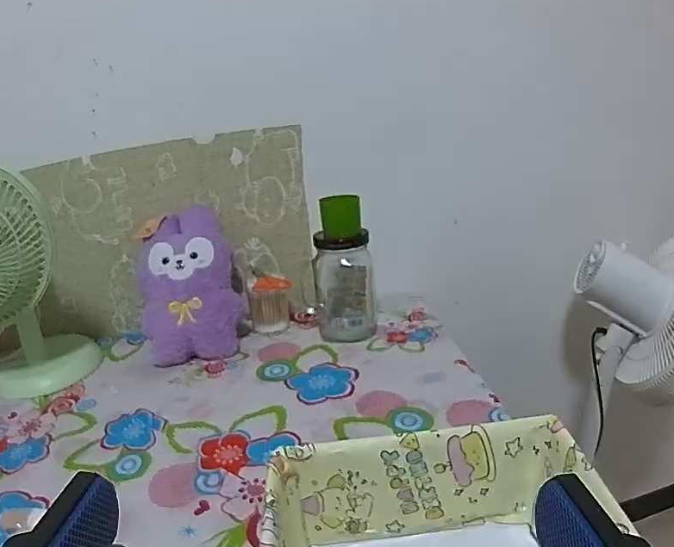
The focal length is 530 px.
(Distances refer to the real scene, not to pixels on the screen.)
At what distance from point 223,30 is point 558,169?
569 millimetres

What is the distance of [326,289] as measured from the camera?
689 millimetres

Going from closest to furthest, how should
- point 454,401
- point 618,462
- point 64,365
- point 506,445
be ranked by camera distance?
point 506,445 → point 454,401 → point 64,365 → point 618,462

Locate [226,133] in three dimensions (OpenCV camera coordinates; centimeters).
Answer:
(-15.9, -20.5, 74.3)

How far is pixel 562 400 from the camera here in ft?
3.15

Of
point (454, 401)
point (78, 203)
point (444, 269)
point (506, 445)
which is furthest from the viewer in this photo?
point (444, 269)

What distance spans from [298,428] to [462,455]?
0.23m

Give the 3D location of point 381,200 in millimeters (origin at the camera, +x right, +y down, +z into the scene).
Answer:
(67, -112, 803)

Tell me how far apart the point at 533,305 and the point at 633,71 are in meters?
0.47

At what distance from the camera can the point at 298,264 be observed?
32.05 inches

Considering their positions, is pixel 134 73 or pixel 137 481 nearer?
pixel 137 481

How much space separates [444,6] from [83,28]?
535 mm

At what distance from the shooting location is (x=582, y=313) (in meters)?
0.91

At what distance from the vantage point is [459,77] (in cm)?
76.2

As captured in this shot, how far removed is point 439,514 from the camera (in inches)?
13.35

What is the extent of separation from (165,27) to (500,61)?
50.4 cm

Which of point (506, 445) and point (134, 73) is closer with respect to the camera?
point (506, 445)

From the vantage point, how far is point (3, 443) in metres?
0.51

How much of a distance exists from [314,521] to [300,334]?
41.5cm

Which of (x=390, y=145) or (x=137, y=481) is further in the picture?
(x=390, y=145)

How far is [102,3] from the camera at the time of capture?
655mm

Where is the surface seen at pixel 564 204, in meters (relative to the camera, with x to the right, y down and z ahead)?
(0.384, -0.124, 0.842)

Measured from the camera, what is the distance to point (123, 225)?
757mm
